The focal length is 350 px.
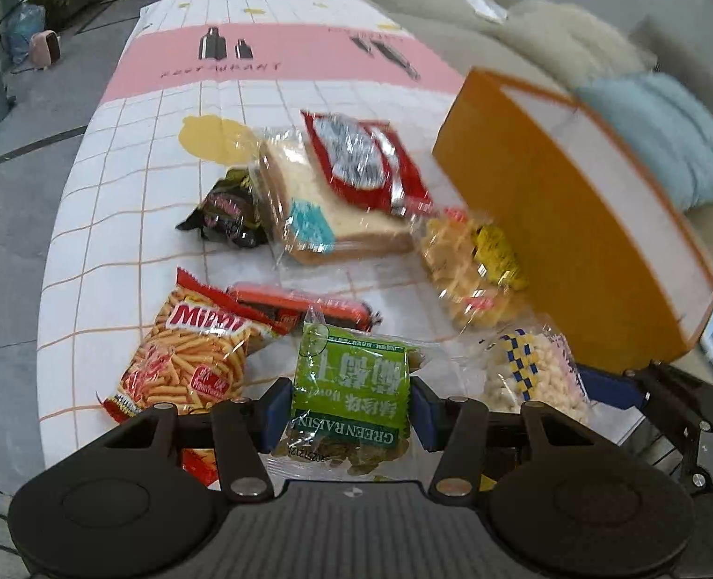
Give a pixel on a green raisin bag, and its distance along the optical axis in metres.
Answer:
(350, 364), 0.133 metres

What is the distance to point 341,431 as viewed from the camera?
125mm

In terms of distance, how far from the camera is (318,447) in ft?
0.417

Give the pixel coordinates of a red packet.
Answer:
(364, 162)

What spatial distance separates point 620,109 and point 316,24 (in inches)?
29.47

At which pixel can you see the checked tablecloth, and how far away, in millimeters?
(116, 213), 225 millimeters

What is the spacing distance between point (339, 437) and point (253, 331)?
7.0 cm

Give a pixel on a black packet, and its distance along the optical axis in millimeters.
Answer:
[228, 210], 215 millimeters

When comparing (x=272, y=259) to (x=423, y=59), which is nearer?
(x=272, y=259)

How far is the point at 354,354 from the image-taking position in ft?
0.441

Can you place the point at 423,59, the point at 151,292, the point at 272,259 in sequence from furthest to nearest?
the point at 423,59 → the point at 272,259 → the point at 151,292

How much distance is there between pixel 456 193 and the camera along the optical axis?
331 millimetres

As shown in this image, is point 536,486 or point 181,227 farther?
point 181,227

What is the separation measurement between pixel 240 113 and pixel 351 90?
0.157m

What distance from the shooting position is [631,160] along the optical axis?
305 mm

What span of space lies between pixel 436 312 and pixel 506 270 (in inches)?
2.38

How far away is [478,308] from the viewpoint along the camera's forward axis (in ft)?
0.711

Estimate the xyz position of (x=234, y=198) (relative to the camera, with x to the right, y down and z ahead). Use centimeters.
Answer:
(-8.4, -6.4, 22.5)

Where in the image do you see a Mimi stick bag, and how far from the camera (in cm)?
[191,359], 15.2 cm

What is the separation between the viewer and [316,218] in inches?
8.87

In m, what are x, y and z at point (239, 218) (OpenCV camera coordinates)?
(-0.076, -0.046, 0.215)

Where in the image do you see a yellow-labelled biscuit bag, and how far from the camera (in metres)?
(476,266), 0.227 metres

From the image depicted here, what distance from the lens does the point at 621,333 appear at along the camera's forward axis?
0.205m
